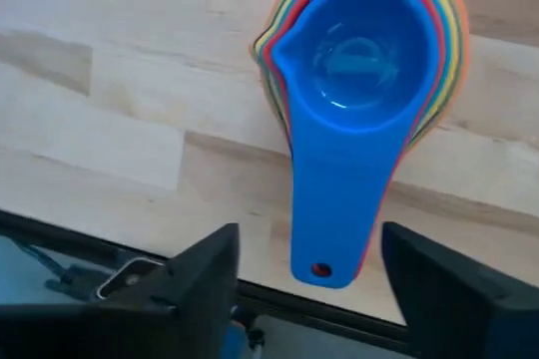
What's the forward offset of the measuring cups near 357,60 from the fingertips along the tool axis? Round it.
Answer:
around 4cm
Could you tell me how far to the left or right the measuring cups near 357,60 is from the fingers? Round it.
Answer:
right by 2cm
